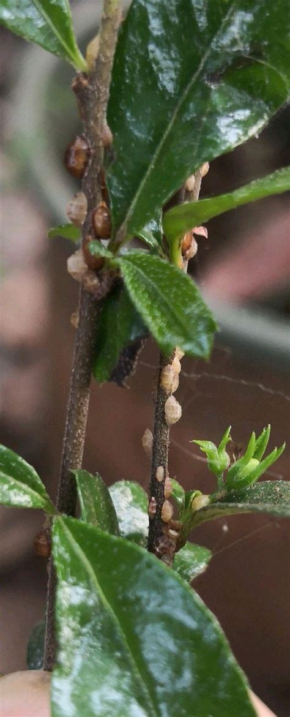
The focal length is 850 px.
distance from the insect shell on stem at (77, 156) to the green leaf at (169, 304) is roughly 1.6 centimetres
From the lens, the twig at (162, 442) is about 7.9 centimetres away.
